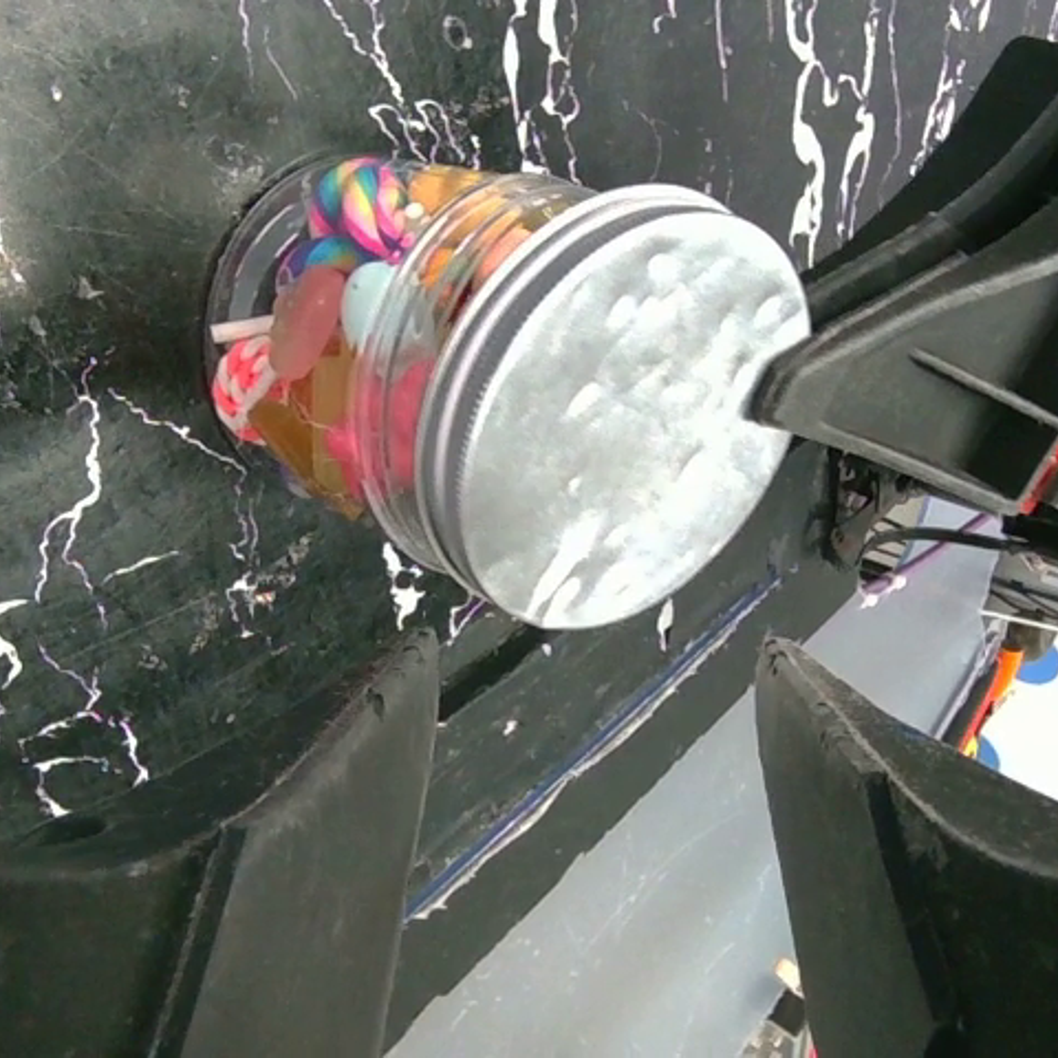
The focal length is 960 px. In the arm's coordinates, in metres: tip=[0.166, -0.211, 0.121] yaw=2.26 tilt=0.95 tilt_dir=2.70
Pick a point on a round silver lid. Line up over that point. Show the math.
Round silver lid: pixel (607, 463)
Going straight down, the gripper lands at: (459, 587)
Error right in the image ~ 0.026 m
Error up in the image ~ 0.017 m
Image right, in the arm's axes = (cos(yaw), sin(yaw)) = (cos(2.26), sin(2.26)) = (-0.636, 0.772)
Image up, in the arm's axes = (-sin(yaw), cos(yaw)) = (-0.772, -0.636)
Move = error right * image right + error up * image up = 0.026 * (-0.636, 0.772) + 0.017 * (-0.772, -0.636) = (-0.030, 0.009) m
New position = tip + move = (0.166, -0.211) + (-0.030, 0.009) = (0.136, -0.202) m
Distance to move = sqrt((-0.030)**2 + 0.009**2) = 0.031 m
Lined up before moving (within 0.02 m)? 0.031 >= 0.02, so no
